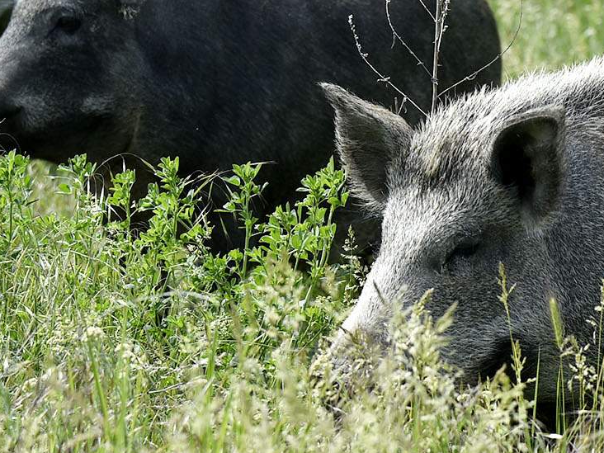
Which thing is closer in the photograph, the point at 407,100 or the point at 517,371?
the point at 517,371

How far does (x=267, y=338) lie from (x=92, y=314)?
597mm

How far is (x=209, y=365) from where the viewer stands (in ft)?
24.0

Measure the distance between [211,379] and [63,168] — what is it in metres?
3.02

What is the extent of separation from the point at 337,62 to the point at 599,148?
2772 mm

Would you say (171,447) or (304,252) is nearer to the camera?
(171,447)

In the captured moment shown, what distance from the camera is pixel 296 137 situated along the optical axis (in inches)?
400

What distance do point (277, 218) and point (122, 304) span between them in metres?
0.57

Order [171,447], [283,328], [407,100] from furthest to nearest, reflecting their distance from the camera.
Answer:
[407,100] → [283,328] → [171,447]

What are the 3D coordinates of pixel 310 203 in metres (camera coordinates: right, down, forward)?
(0.02, -0.06, 7.93)

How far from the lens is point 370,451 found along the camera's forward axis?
206 inches

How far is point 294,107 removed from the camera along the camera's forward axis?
33.3 feet

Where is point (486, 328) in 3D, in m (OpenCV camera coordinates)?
(0.44, 0.25, 7.14)

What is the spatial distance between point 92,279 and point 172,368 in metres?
0.75

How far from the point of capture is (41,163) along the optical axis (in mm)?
11518

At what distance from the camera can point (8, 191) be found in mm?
8185

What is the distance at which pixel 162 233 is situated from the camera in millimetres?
7999

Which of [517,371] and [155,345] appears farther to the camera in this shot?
[155,345]

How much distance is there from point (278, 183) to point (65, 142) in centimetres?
89

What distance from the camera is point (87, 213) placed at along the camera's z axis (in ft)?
28.3

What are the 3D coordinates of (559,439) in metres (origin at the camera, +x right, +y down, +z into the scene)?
(0.55, 0.46, 6.37)

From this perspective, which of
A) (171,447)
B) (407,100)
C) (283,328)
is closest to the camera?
(171,447)

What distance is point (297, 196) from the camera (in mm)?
10428
